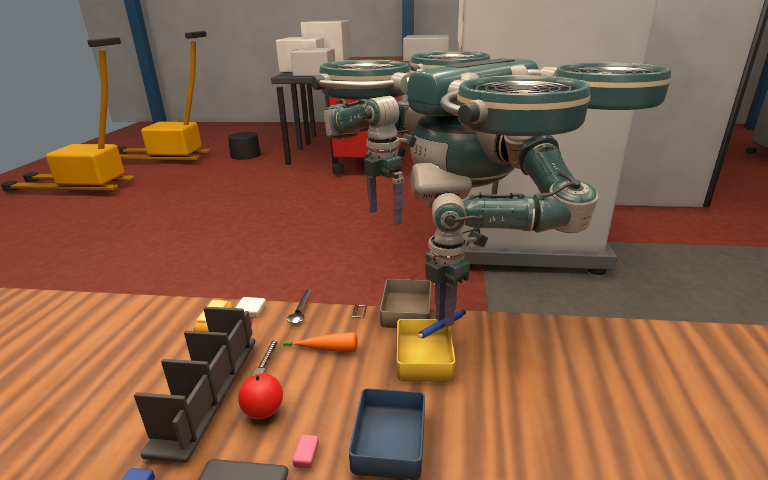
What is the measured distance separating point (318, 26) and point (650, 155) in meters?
3.270

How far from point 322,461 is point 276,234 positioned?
8.641ft

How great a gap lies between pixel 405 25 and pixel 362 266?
3762mm

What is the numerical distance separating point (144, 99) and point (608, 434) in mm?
7257

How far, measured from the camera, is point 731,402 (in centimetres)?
83.2

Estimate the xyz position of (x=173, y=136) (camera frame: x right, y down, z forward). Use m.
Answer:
(-2.091, -1.028, 4.664)

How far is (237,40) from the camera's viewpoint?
6069 mm

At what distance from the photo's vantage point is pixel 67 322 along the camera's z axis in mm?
1093

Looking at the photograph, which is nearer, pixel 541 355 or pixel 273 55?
pixel 541 355

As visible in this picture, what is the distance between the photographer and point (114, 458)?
75.6cm

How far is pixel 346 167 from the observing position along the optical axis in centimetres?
459.7

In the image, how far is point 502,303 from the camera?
2.438m

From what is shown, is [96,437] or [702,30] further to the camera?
[702,30]

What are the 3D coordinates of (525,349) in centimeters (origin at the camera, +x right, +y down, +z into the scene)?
(29.3, 22.7, 97.2)

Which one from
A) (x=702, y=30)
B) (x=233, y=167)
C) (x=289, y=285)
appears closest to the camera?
(x=289, y=285)

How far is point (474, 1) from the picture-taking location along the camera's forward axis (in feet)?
7.106

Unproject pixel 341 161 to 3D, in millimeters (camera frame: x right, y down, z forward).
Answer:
(-433, -799, 4780)

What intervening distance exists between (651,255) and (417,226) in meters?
1.481

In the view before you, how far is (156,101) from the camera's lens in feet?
20.455

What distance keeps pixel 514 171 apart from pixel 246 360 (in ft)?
6.299

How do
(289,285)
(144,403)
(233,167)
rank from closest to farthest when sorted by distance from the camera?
(144,403)
(289,285)
(233,167)

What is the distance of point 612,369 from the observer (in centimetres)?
91.3

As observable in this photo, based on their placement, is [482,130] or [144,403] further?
[482,130]
